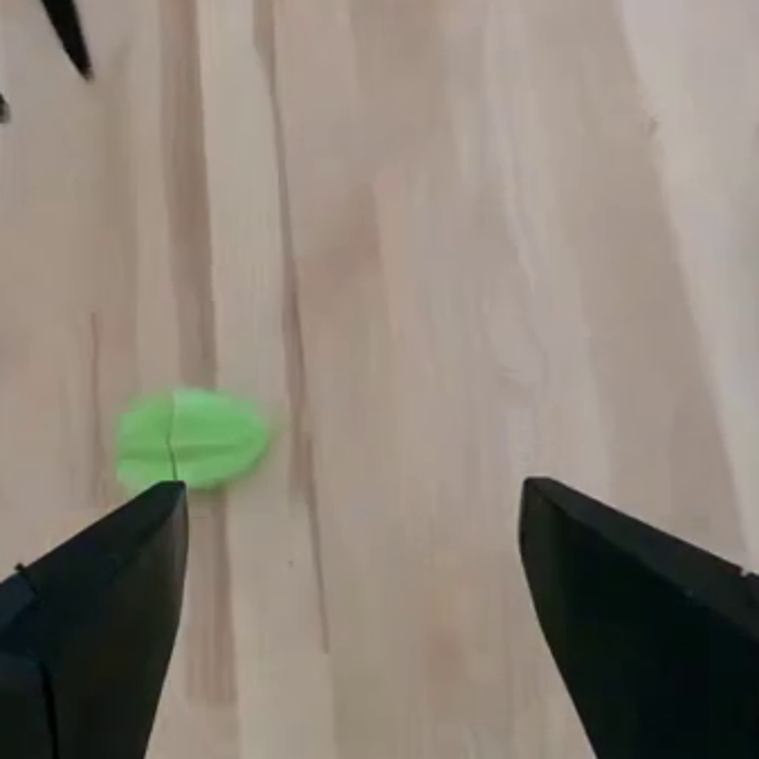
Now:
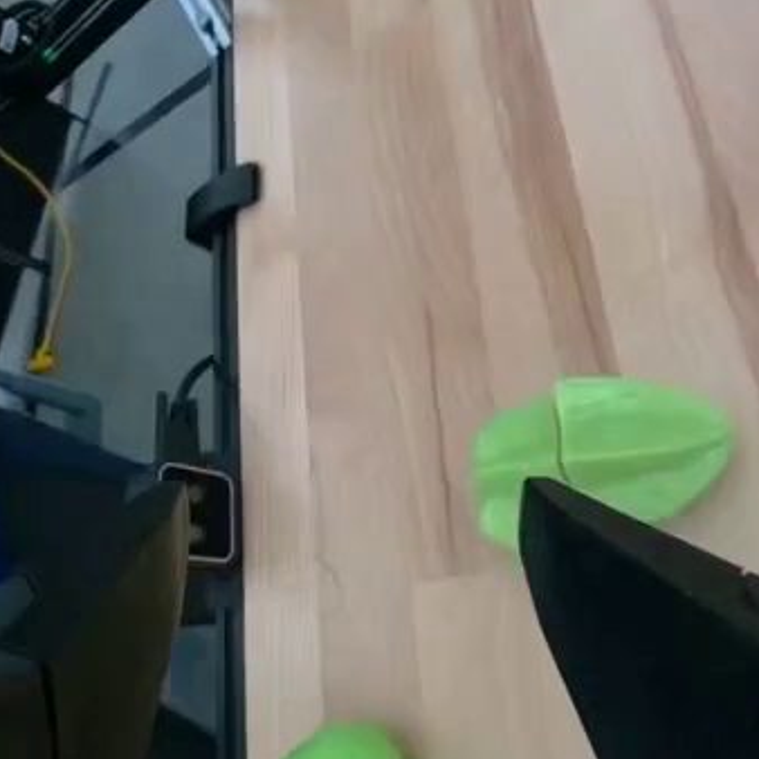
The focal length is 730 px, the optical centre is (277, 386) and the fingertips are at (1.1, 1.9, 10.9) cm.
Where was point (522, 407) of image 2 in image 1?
[153, 401]
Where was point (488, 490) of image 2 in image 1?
[124, 454]
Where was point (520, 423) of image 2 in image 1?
[150, 411]
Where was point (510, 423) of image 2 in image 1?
[144, 410]
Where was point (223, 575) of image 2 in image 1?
out of view
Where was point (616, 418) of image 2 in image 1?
[206, 418]
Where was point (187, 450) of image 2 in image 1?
out of view
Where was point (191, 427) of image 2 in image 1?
out of view
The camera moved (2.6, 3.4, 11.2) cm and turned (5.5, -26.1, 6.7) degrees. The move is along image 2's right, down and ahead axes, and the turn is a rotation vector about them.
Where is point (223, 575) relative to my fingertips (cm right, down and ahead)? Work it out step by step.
Same point in image 1: out of view, so can't triangulate
Estimated depth: about 34.2 cm
Right of the camera = (x - centre x) * depth / focal length = (223 - 277) * 34.2 / 730 = -2.5 cm
Down from the camera = (y - centre y) * depth / focal length = (575 - 386) * 34.2 / 730 = 8.9 cm
Offset = (right, down, depth) - fingertips = (-2.5, 8.9, 34.2) - (1.1, 1.9, 10.9) = (-3.6, 7.0, 23.3) cm
Between the fingers? no
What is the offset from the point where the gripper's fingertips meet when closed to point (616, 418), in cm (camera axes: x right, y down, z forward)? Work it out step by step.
Same point in image 1: (206, 418)
Lens distortion: small
With the camera's turn undone = (206, 418) rotated by (-5.5, 26.1, -6.7) degrees = (560, 482)
Disparity in y = 482 - 418 = 64 px
Pixels from centre = 482 - 386 = 96 px
Depth = (focal length * move down - pixels from centre * move ahead) / disparity = (730 * 3.4 - 96 * 11.2) / 64 = (2482 - 1075.2) / 64 = 1406.8 / 64 = 22.0 cm
Right of the camera = (x - centre x) * depth / focal length = (616 - 277) * 22.0 / 730 = 10.2 cm
Down from the camera = (y - centre y) * depth / focal length = (418 - 386) * 22.0 / 730 = 1.0 cm
Offset = (right, down, depth) - fingertips = (10.2, 1.0, 22.0) - (1.1, 1.9, 10.9) = (9.1, -0.9, 11.1) cm
Between the fingers? no
